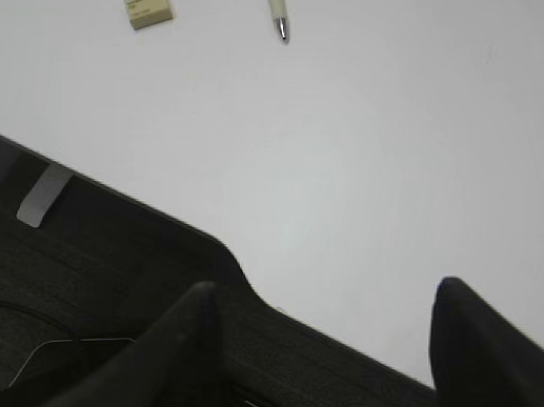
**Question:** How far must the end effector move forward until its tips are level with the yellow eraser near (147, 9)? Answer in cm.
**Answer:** Close to 32 centimeters.

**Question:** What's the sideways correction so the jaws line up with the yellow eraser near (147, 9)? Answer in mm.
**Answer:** Just about 130 millimeters to the left.

